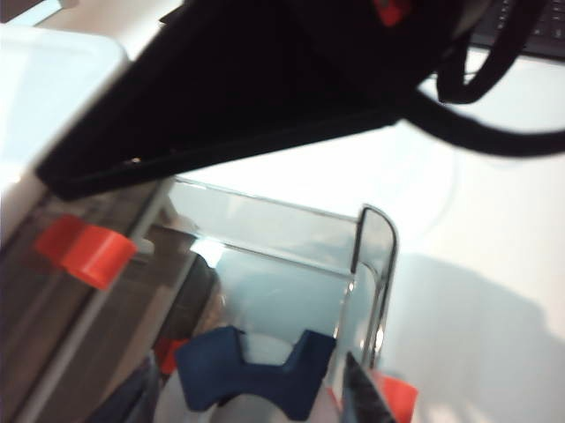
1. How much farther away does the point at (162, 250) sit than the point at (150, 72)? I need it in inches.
approx. 4.4 in
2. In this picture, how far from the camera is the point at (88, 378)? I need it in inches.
approx. 6.9 in
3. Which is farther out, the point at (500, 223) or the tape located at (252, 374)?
the point at (500, 223)
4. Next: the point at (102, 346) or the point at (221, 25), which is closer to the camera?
the point at (221, 25)
